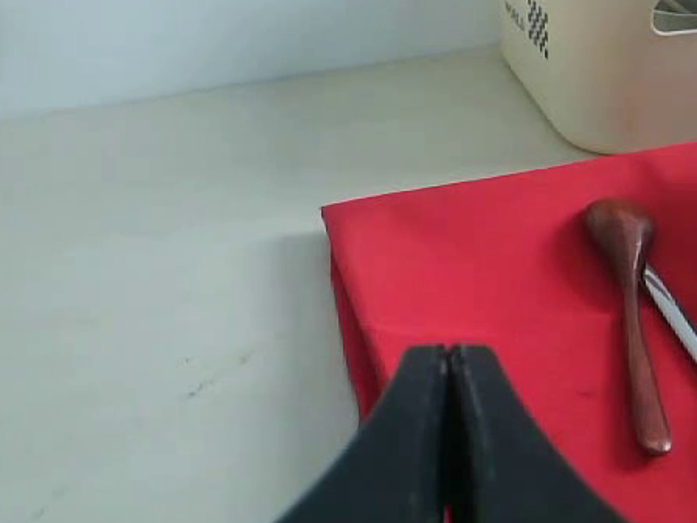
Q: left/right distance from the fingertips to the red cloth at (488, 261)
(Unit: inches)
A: Right 0.9 inches.
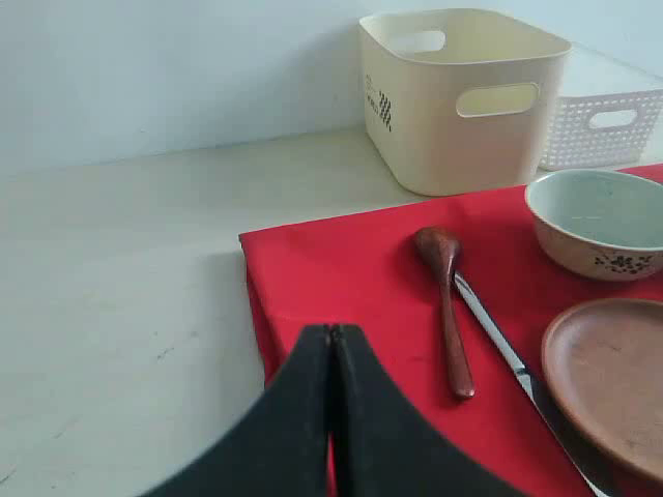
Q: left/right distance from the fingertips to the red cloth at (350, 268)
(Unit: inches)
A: Right 0.6 inches.
